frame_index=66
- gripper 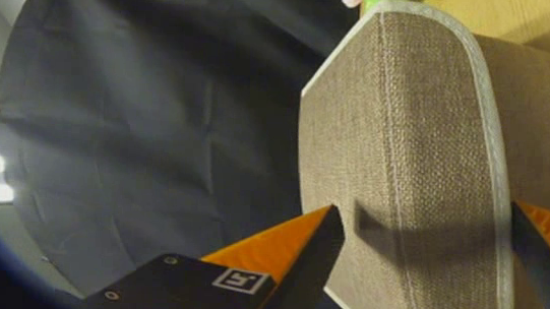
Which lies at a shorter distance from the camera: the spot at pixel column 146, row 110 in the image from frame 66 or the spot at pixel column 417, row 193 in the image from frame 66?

the spot at pixel column 417, row 193 in the image from frame 66

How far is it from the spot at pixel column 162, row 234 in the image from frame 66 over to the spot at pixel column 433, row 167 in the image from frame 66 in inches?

31.2 inches

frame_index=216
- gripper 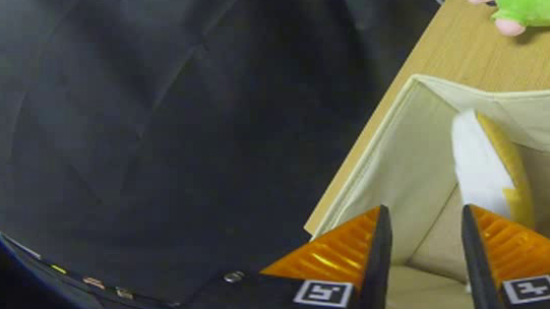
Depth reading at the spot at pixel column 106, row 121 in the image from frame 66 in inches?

28.9 inches

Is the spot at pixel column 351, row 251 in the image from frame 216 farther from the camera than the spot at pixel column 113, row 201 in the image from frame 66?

no

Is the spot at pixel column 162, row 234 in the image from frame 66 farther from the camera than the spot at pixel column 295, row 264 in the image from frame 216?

yes

